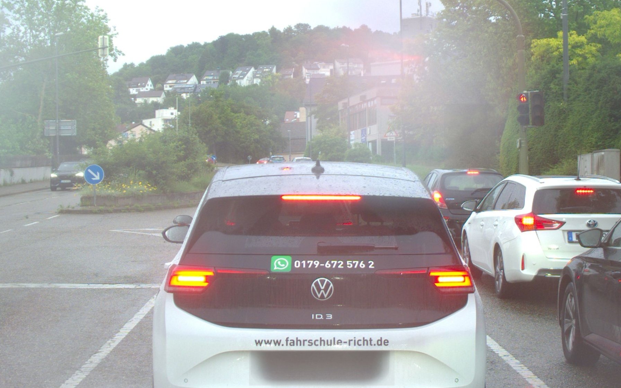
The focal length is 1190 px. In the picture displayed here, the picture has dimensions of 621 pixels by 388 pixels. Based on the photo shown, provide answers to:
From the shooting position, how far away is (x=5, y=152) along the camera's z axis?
212ft

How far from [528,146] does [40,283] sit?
21323mm

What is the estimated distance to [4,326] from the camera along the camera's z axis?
11522 millimetres

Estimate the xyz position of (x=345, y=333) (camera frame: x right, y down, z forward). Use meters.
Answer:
(0.17, 0.67, 5.75)

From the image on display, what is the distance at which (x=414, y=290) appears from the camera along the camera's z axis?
573 cm

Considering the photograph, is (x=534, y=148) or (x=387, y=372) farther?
(x=534, y=148)

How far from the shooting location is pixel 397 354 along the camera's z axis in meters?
5.73

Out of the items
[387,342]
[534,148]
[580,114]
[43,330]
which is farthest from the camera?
[580,114]

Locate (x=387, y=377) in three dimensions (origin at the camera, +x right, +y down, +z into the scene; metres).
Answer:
(0.37, 0.88, 5.73)

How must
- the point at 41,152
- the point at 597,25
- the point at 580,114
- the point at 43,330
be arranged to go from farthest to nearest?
the point at 41,152, the point at 597,25, the point at 580,114, the point at 43,330

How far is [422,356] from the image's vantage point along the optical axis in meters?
5.74

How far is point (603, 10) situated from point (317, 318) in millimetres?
49051

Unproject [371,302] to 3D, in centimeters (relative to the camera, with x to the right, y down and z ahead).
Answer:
(30, 53, 585)

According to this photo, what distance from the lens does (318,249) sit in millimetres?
5763

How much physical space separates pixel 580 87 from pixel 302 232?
2708 centimetres

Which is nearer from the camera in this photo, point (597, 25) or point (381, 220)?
point (381, 220)

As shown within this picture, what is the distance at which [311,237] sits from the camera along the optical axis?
582cm

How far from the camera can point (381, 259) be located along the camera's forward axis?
5.82 m

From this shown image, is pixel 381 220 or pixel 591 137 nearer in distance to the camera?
pixel 381 220

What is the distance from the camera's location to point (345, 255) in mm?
5797

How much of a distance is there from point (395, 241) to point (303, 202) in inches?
19.3

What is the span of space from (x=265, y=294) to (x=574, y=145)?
26428 millimetres

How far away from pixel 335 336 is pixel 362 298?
0.22 meters
